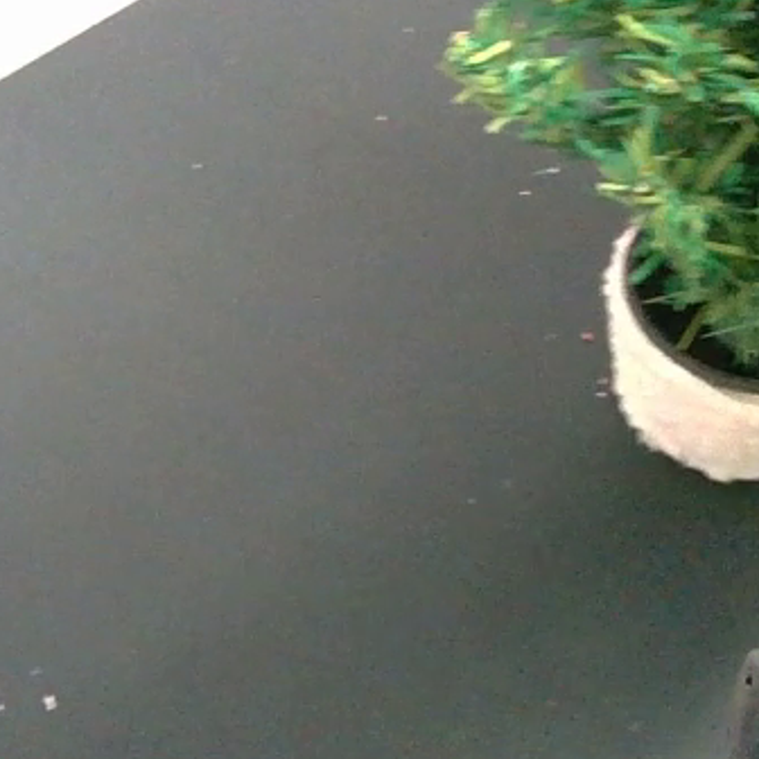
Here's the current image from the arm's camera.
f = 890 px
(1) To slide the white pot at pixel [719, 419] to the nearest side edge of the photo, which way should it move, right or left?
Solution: Right
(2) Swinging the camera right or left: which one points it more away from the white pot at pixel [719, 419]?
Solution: Left
